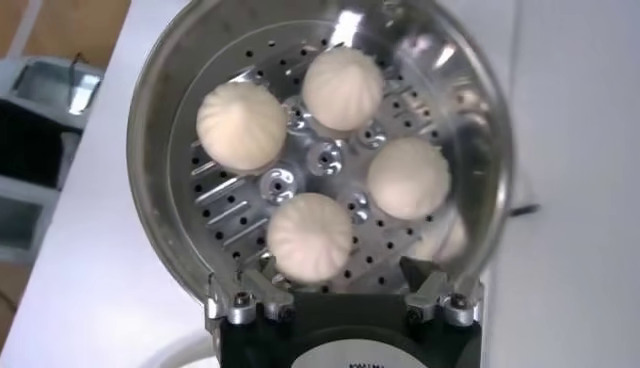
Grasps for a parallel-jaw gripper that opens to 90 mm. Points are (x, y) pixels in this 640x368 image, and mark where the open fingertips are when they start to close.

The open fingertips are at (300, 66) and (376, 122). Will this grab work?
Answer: Yes

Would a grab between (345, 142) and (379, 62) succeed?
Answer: Yes

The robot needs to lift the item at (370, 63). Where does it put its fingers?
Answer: [[299, 68], [383, 115]]

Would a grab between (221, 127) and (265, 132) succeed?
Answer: No

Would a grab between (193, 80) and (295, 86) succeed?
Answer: No

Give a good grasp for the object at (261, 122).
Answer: [[190, 137], [294, 122]]

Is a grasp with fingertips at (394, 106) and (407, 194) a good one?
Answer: No

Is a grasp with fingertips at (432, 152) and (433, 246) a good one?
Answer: No

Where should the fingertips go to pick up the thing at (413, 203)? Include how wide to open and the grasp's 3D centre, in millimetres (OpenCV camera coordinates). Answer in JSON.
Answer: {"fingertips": [[407, 134], [408, 227]], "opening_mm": 89, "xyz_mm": [79, -7, 313]}

